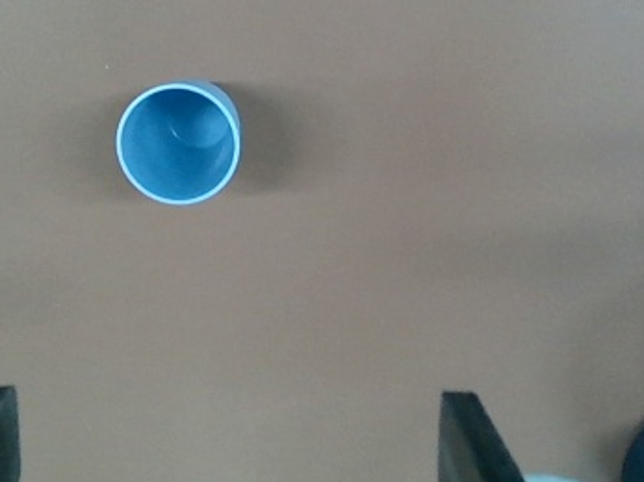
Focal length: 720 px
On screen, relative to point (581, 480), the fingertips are higher.
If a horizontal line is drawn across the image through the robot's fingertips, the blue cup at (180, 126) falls above it.
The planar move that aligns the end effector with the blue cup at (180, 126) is 64 mm left and 30 mm up.
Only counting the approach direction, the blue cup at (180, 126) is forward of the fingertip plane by 396 mm.
